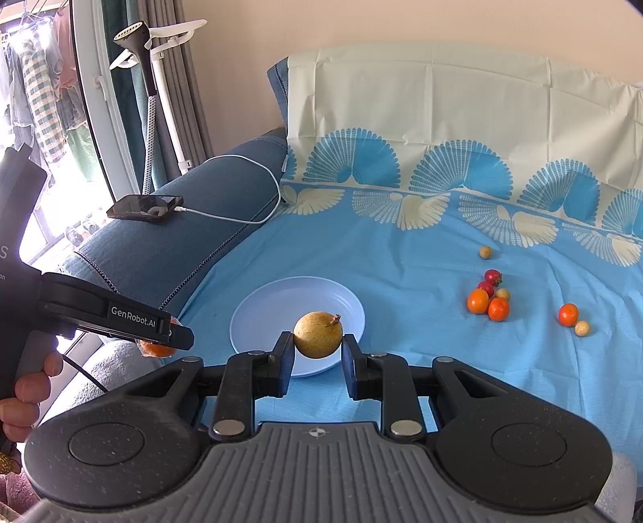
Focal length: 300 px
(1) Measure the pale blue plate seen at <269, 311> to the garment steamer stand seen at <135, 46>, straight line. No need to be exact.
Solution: 86 centimeters
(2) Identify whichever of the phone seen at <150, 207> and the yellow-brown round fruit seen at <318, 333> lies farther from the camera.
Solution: the phone
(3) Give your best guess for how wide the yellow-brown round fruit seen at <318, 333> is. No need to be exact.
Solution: 2 centimeters
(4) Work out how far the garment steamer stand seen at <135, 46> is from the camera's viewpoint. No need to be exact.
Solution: 57 centimeters
